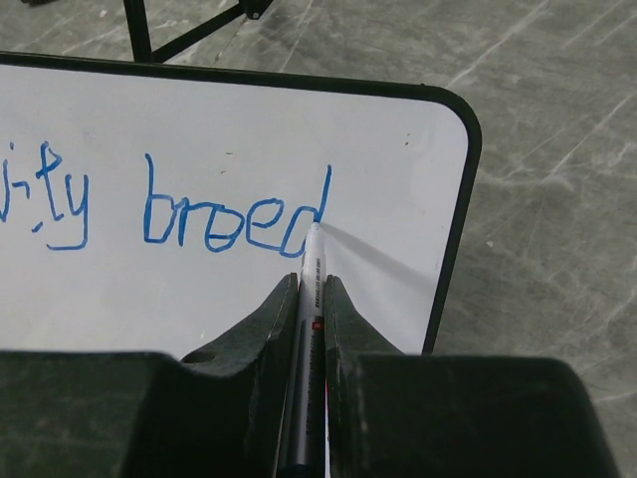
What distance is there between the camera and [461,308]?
0.31 metres

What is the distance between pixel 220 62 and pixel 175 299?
28.8cm

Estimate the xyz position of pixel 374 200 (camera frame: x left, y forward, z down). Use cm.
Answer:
(-2.3, 18.9, -1.8)

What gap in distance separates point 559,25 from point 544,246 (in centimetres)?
19.9

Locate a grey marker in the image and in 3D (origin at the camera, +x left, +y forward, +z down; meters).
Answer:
(312, 299), at (0.005, 0.130, 0.020)

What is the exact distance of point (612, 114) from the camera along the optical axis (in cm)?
31.5

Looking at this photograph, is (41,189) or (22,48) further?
(22,48)

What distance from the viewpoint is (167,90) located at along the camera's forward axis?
18.3cm

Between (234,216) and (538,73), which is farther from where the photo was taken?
(538,73)

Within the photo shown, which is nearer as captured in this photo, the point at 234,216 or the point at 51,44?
the point at 234,216

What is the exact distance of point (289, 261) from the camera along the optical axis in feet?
0.69

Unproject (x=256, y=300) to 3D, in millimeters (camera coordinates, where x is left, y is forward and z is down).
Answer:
(40, 223, 35)

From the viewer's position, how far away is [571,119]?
322 millimetres

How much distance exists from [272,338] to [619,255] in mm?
310

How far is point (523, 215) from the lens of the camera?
31.5 centimetres

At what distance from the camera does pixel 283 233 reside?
204 millimetres

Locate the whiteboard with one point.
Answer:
(149, 310)

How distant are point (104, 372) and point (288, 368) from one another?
0.256 ft

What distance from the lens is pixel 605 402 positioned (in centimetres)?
27.6
